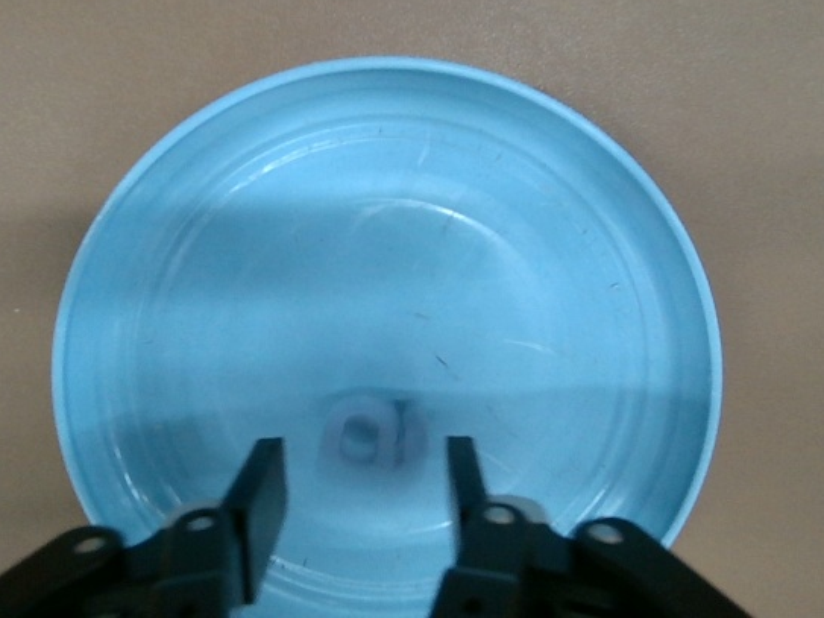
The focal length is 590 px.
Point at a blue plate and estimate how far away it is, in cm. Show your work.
Location: (377, 257)
Endpoints: (56, 337), (718, 337)
Apparent size = 718 - 56 = 662 px
Real size ≈ 19.1 cm
Depth = focal length × real size / apparent size = 590 × 19.1 / 662 = 17.0 cm
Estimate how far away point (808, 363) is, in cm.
19.7
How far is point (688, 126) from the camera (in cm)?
18.4
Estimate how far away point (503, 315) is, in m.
0.190
